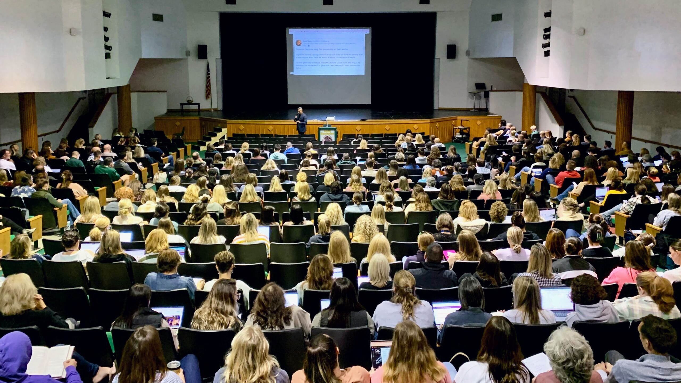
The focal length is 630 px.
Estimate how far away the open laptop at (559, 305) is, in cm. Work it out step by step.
Opposite edges: (557, 286), (557, 321)
True span ≈ 27.5 cm
Span in the image = 321 − 286 = 35 px
Depth = focal length × true span ÷ span in the image = 630 × 27.5 ÷ 35 = 495.0 cm
